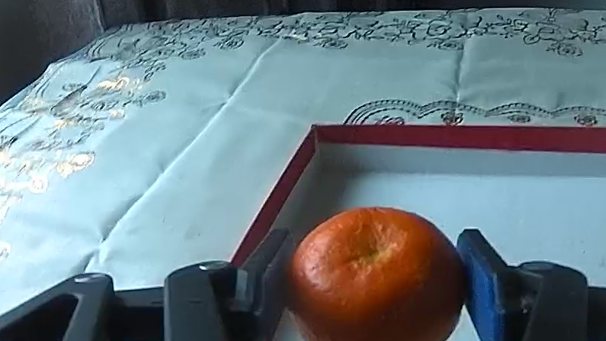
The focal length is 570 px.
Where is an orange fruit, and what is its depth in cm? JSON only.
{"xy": [376, 278], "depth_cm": 11.9}
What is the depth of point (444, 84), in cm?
49.2
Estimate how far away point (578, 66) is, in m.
0.505
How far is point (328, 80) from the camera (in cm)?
51.7
